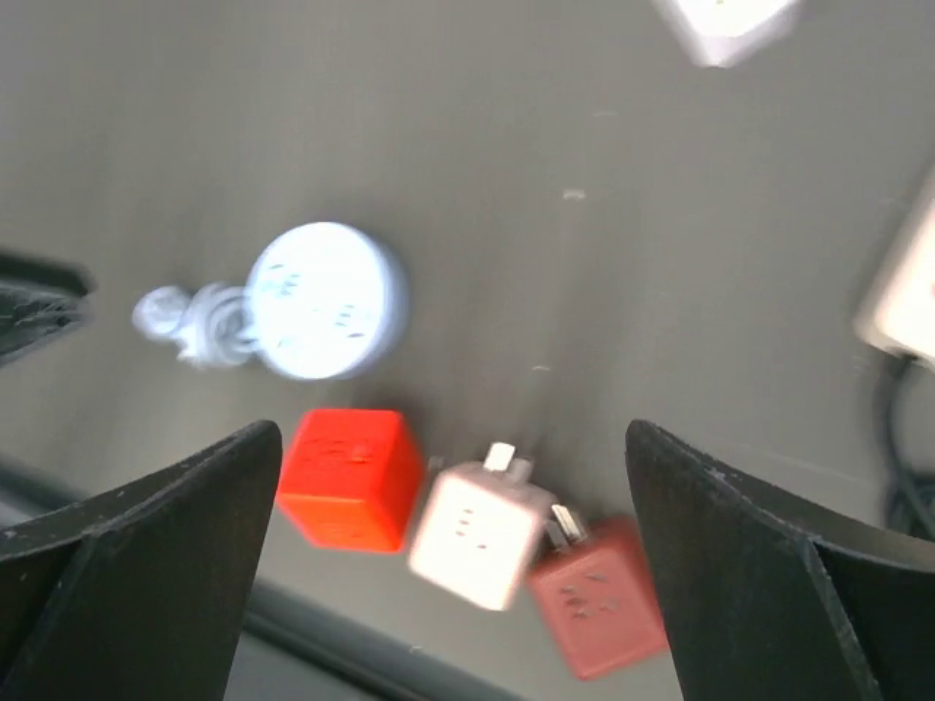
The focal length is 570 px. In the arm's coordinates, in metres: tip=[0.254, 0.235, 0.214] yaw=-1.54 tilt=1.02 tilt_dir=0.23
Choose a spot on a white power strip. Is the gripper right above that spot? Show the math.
White power strip: at (894, 322)
Going straight down, the gripper lands at: (561, 428)
Error right in the image: about 0.164 m
Error up in the image: about 0.052 m
Image right, in the arm's axes = (cos(yaw), sin(yaw)) = (cos(-1.54), sin(-1.54)) = (0.031, -1.000)
Image up, in the arm's axes = (-sin(yaw), cos(yaw)) = (1.000, 0.031)
Move = error right * image right + error up * image up = 0.164 * (0.031, -1.000) + 0.052 * (1.000, 0.031) = (0.057, -0.162) m
Target = tip + move = (0.254, 0.235) + (0.057, -0.162) = (0.311, 0.073) m
Distance to move = sqrt(0.057^2 + (-0.162)^2) = 0.172 m
Lined up (within 0.02 m)? 0.172 >= 0.02, so no
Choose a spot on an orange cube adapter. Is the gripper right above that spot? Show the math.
Orange cube adapter: at (352, 466)
Going straight down, the gripper lands at: (561, 428)
Error right in the image: about -0.102 m
Error up in the image: about -0.021 m
Image right, in the arm's axes = (cos(yaw), sin(yaw)) = (cos(-1.54), sin(-1.54)) = (0.031, -1.000)
Image up, in the arm's axes = (-sin(yaw), cos(yaw)) = (1.000, 0.031)
Move = error right * image right + error up * image up = -0.102 * (0.031, -1.000) + (-0.021) * (1.000, 0.031) = (-0.024, 0.101) m
Target = tip + move = (0.254, 0.235) + (-0.024, 0.101) = (0.230, 0.336) m
Distance to move = sqrt((-0.024)^2 + 0.101^2) = 0.104 m
Lined up (within 0.02 m)? 0.104 >= 0.02, so no
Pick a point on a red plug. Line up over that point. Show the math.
Red plug: at (592, 587)
Going straight down, the gripper lands at: (561, 428)
Error right in the image: about 0.022 m
Error up in the image: about -0.076 m
Image right, in the arm's axes = (cos(yaw), sin(yaw)) = (cos(-1.54), sin(-1.54)) = (0.031, -1.000)
Image up, in the arm's axes = (-sin(yaw), cos(yaw)) = (1.000, 0.031)
Move = error right * image right + error up * image up = 0.022 * (0.031, -1.000) + (-0.076) * (1.000, 0.031) = (-0.075, -0.024) m
Target = tip + move = (0.254, 0.235) + (-0.075, -0.024) = (0.179, 0.211) m
Distance to move = sqrt((-0.075)^2 + (-0.024)^2) = 0.079 m
Already lined up (within 0.02 m)? 0.079 >= 0.02, so no
